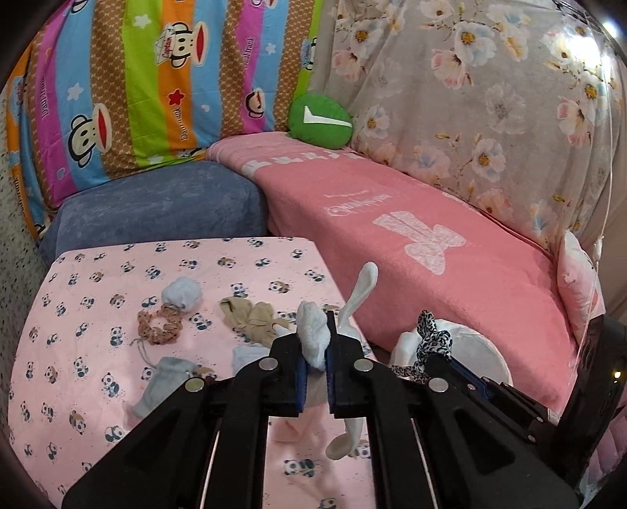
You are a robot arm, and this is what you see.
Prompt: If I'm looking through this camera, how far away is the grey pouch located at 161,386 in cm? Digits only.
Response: 19.9

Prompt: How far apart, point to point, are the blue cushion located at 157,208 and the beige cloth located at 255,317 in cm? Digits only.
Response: 49.3

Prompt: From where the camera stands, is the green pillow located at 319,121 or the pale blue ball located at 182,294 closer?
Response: pale blue ball

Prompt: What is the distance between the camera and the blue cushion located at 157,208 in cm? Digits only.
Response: 55.7

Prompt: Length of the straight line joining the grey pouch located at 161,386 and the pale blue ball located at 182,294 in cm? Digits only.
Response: 13.9

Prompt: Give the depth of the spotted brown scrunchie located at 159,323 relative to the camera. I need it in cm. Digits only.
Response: 29.7

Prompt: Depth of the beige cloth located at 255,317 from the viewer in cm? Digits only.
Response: 31.0

